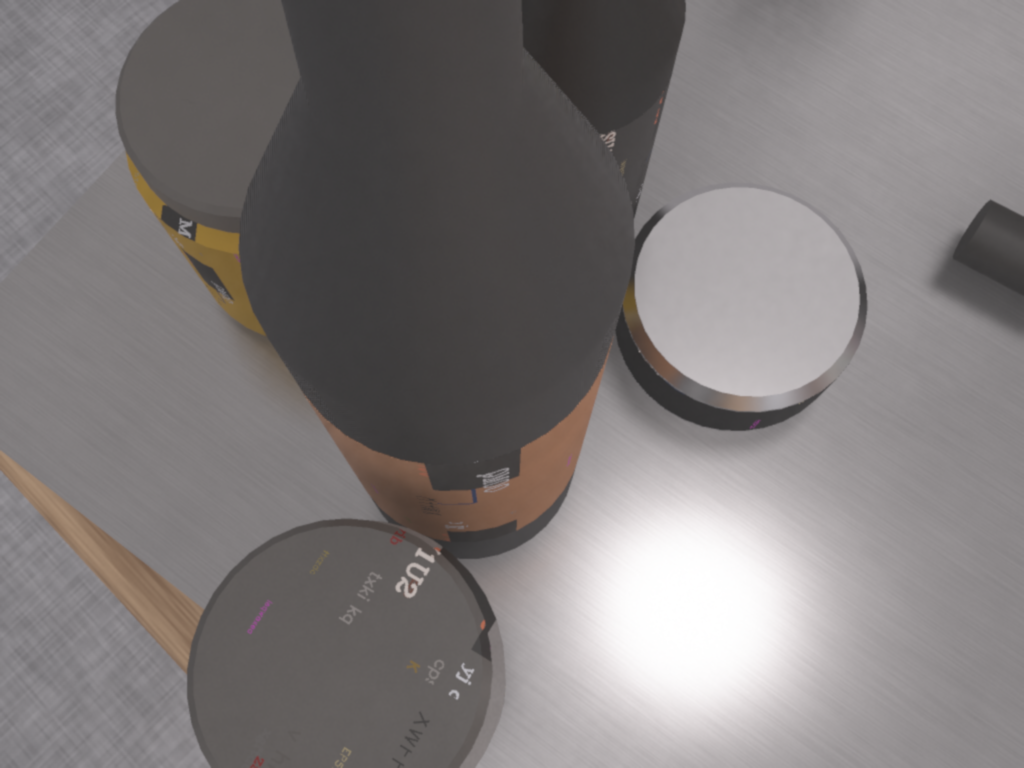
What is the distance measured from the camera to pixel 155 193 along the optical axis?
1.015 feet

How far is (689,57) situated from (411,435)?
11.11 inches

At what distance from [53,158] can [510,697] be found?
99.4 cm

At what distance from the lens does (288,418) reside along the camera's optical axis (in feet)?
1.26

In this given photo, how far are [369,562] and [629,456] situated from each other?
16.7 cm

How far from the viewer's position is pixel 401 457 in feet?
0.74

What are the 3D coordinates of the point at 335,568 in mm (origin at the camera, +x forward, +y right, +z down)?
(232, -39, 40)

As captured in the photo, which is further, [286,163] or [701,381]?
[701,381]

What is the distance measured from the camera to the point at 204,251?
0.32 metres

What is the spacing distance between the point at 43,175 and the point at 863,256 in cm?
98.8

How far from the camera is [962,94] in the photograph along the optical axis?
42.6 cm

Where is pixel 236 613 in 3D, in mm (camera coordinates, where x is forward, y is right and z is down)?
(229, -59, 50)

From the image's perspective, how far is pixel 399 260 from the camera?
6.40 inches

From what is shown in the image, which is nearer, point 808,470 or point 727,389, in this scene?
point 727,389

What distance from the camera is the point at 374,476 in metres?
0.26

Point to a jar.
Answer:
(346,655)

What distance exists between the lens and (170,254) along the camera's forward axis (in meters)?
0.40
